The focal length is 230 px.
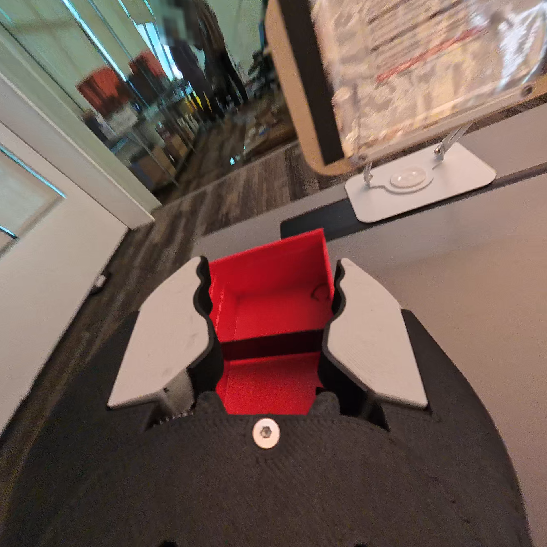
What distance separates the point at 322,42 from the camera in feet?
0.95

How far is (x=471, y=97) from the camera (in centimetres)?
29.2

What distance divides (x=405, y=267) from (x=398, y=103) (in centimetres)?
22.7

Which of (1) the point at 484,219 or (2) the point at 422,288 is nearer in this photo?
(2) the point at 422,288

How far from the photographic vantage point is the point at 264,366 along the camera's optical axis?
0.36 metres

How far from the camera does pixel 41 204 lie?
7.699ft

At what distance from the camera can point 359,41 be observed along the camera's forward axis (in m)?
0.28

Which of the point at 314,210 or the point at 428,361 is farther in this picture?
the point at 314,210

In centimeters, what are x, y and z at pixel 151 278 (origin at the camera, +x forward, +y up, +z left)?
(214.4, -4.7, 114.3)

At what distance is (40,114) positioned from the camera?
2147 millimetres

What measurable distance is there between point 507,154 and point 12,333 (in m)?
2.96

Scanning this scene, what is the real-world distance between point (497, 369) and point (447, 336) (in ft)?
0.17

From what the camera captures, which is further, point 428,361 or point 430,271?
point 430,271

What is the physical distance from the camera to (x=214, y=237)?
2.135 ft

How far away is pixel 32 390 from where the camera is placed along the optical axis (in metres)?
1.86

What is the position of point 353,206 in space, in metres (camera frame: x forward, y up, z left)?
(0.481, 0.140, -0.168)

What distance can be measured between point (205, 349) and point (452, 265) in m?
0.38
